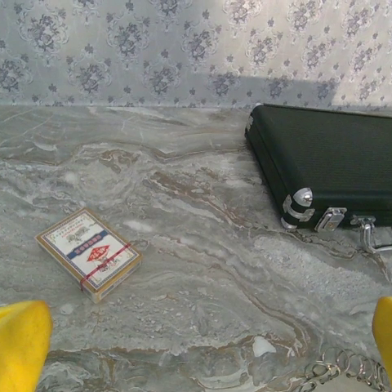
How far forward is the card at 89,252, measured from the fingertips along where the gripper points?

Estimated 7.2 in.

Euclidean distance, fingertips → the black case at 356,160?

15.6 in.

